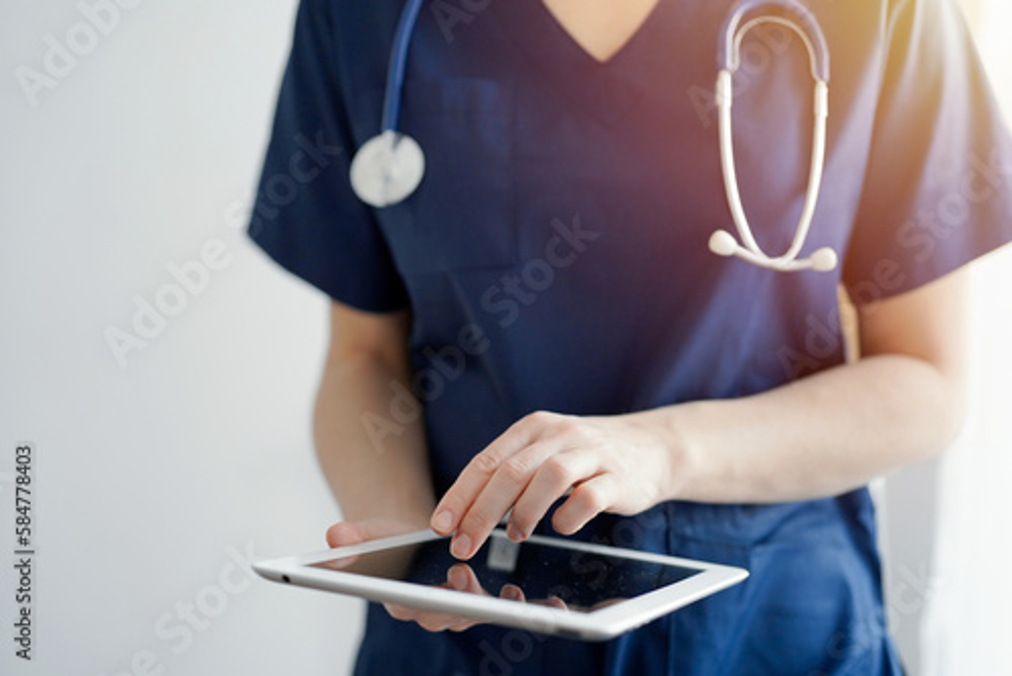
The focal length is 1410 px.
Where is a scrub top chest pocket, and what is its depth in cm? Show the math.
Position in the image: (456, 179)
Edges: (448, 270), (466, 79)
Apparent span = sqrt((466 - 448)^2 + (270 - 79)^2) = 192 px
True span ≈ 12.0 cm
Depth = focal length * true span / apparent span = 1410 * 12.0 / 192 = 88.1 cm
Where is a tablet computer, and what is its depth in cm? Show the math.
Position in the image: (513, 581)
Edges: (254, 565), (739, 581)
Apparent span = sqrt((739 - 254)^2 + (581 - 565)^2) = 485 px
True span ≈ 25.0 cm
Depth = focal length * true span / apparent span = 1410 * 25.0 / 485 = 72.7 cm
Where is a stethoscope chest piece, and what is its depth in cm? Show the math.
Position in the image: (387, 169)
Edges: (359, 197), (413, 140)
Apparent span = sqrt((413 - 359)^2 + (197 - 140)^2) = 79 px
True span ≈ 5.0 cm
Depth = focal length * true span / apparent span = 1410 * 5.0 / 79 = 89.2 cm
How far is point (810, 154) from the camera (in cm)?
85.5
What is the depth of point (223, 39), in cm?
107.3
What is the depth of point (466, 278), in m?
0.882
